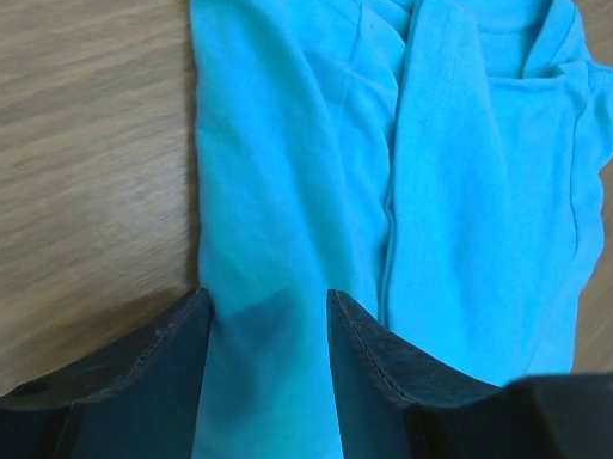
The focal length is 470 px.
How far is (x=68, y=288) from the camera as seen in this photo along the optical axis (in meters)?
0.136

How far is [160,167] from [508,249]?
157 millimetres

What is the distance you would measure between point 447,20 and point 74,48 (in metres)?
0.144

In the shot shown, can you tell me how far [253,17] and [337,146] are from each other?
0.162 feet

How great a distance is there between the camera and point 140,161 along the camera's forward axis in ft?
0.484

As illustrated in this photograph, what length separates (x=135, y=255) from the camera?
146mm

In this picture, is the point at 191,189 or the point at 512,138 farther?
the point at 512,138

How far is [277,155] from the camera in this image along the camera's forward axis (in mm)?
157

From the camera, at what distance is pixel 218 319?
151mm

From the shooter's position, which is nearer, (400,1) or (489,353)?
(400,1)

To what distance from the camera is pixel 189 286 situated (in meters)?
0.156

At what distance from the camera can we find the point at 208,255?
15.1cm

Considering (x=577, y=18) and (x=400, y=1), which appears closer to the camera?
(x=400, y=1)

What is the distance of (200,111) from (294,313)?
7.3 centimetres

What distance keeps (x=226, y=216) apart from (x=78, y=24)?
0.072m

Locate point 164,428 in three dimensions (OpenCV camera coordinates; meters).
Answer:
(-0.029, 0.041, 0.093)

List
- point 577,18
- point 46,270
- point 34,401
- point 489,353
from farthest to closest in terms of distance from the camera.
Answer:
point 577,18, point 489,353, point 46,270, point 34,401

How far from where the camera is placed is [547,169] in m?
0.248

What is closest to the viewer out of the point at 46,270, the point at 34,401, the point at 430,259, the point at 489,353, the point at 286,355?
the point at 34,401

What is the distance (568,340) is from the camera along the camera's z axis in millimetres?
258

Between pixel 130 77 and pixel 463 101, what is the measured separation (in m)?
0.131

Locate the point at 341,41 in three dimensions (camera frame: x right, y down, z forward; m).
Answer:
(0.012, -0.069, 0.174)

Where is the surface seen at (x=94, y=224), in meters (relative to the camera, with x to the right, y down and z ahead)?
(-0.065, -0.002, 0.140)
